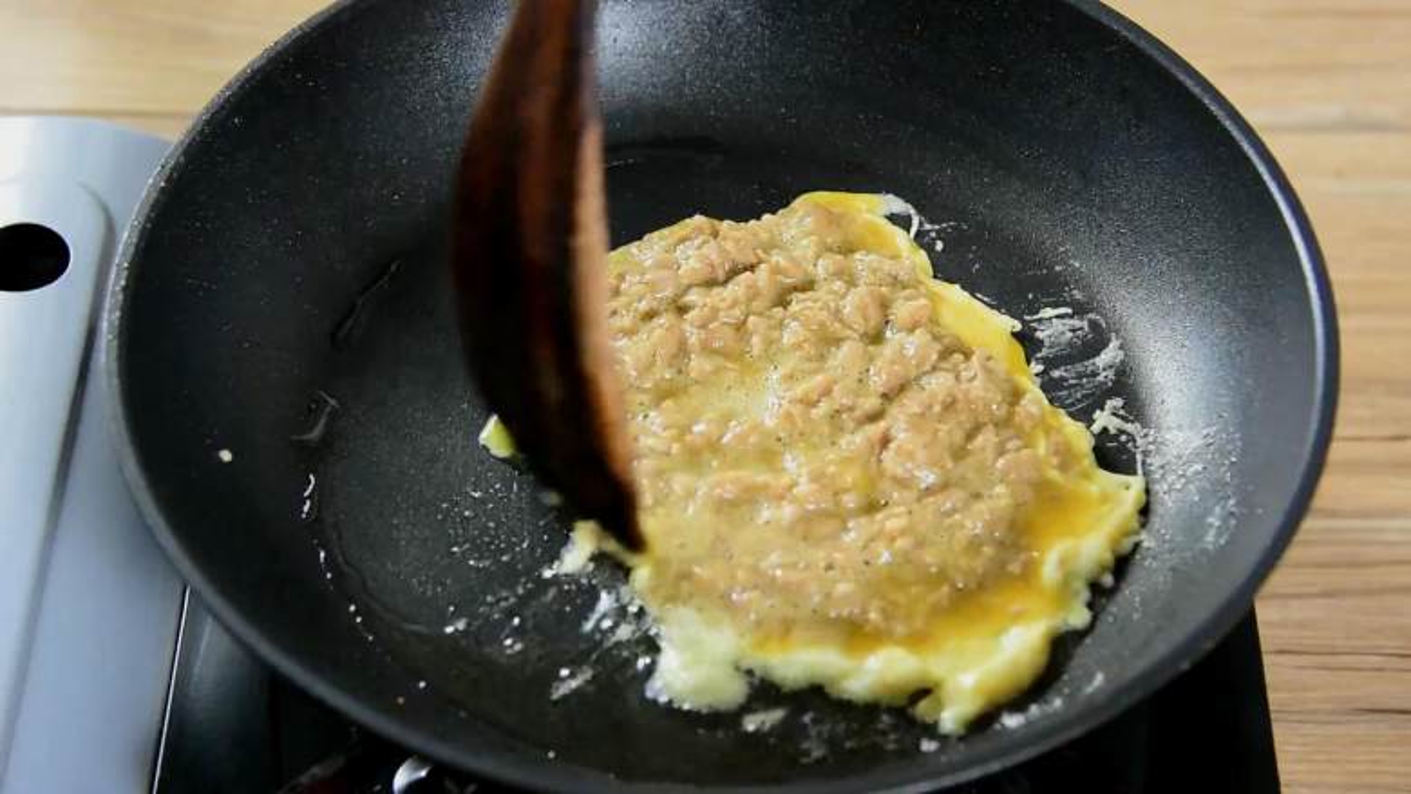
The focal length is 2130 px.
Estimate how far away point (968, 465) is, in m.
0.50
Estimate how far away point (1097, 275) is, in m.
0.55
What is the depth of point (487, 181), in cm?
43.7
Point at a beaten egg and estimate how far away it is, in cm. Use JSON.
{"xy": [847, 469], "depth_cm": 49.8}
